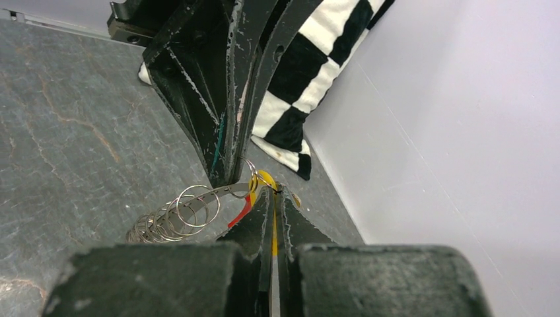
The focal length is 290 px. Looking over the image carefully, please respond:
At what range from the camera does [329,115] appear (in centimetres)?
84.3

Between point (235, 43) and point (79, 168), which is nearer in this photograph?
point (235, 43)

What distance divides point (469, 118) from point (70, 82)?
2.558 feet

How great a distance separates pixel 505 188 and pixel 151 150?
0.699 m

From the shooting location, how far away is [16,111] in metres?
0.409

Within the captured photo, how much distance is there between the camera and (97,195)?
415 millimetres

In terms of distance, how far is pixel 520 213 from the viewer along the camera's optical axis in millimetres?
564

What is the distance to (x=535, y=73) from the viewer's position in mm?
539

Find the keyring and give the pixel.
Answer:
[199, 201]

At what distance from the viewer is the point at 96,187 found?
0.419 metres

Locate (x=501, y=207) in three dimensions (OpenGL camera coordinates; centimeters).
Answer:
(46.0, -9.8, -58.3)

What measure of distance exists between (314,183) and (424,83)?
0.359 m

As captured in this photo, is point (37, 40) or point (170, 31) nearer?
point (170, 31)

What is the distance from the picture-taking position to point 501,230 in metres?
0.586

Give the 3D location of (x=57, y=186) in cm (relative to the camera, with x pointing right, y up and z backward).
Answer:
(-30.4, -3.7, -38.8)

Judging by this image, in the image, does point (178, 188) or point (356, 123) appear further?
point (356, 123)

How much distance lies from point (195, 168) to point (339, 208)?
41.2 cm

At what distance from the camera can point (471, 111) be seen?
609mm
